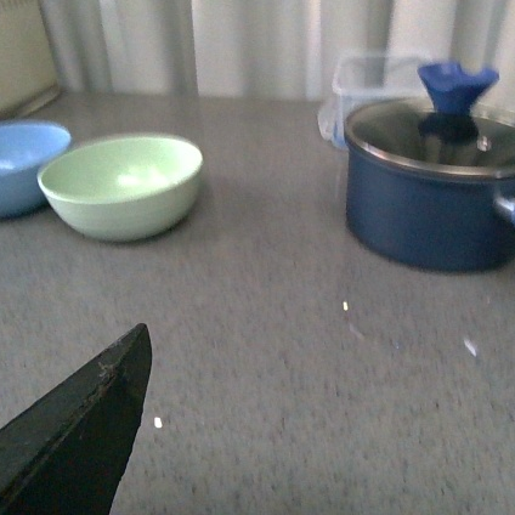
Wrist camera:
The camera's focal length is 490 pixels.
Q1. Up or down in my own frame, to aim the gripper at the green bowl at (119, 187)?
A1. Move the gripper down.

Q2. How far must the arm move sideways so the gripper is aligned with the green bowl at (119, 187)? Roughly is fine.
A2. Around 19 centimeters left.

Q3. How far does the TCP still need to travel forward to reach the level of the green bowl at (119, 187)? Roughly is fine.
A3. Looks like 35 centimeters.

